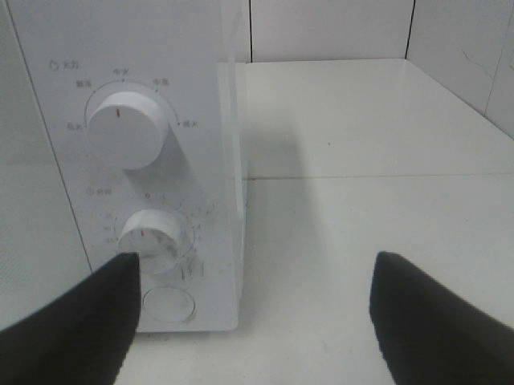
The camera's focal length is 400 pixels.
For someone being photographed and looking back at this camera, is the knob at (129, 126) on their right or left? right
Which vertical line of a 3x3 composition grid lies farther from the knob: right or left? right
